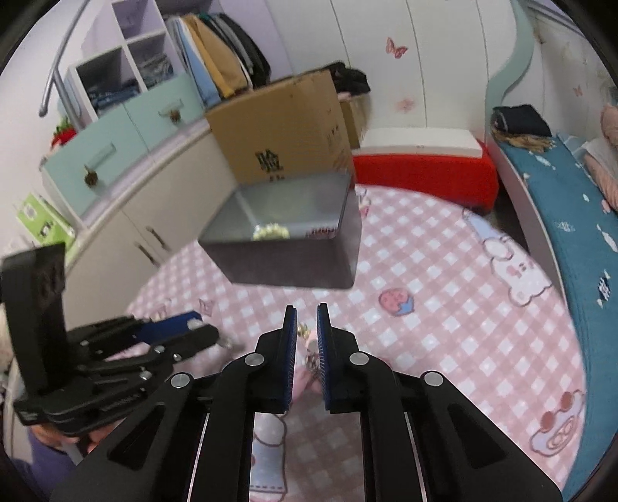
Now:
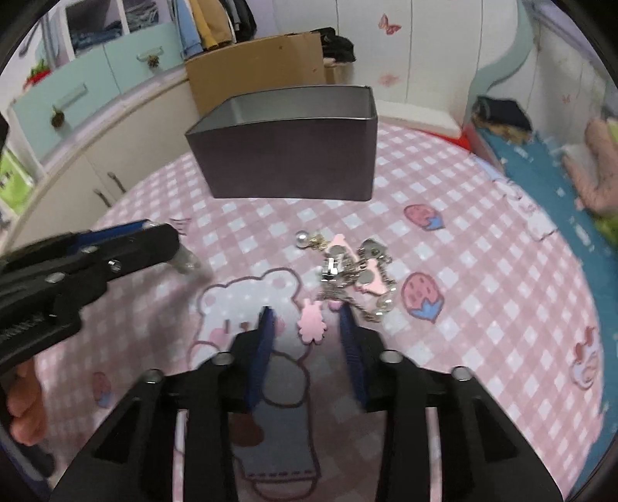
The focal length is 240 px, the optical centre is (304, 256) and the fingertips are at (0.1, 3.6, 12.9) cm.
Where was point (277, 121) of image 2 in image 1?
[266, 240]
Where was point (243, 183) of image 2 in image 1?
[252, 271]
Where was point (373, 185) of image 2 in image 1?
[356, 271]
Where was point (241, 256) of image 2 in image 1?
[248, 339]
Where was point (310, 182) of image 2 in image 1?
[301, 274]
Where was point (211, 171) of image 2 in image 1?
[225, 263]
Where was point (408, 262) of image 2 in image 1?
[371, 349]
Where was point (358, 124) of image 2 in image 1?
[327, 242]
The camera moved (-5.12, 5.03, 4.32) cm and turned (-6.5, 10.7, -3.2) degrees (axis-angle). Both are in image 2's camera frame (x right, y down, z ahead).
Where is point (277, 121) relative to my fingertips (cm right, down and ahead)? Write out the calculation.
Same point in image 1: (266, 240)
Lens distortion: too large to triangulate
Depth ≈ 13.7 cm
Right of the camera ≈ -1.7 cm
Down from the camera ≈ -8.8 cm
From the fingertips = (right, down, depth) - fingertips = (-1.7, -8.8, 13.7) - (0.1, 3.6, 12.9) = (-1.8, -12.4, 0.8) cm
Between the fingers? no
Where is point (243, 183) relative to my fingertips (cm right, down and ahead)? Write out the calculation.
Same point in image 1: (252, 271)
Lens distortion: too large to triangulate
Depth ≈ 18.7 cm
Right of the camera ≈ -5.1 cm
Down from the camera ≈ -6.1 cm
From the fingertips = (right, down, depth) - fingertips = (-5.1, -6.1, 18.7) - (0.1, 3.6, 12.9) = (-5.2, -9.7, 5.8) cm
Between the fingers? no
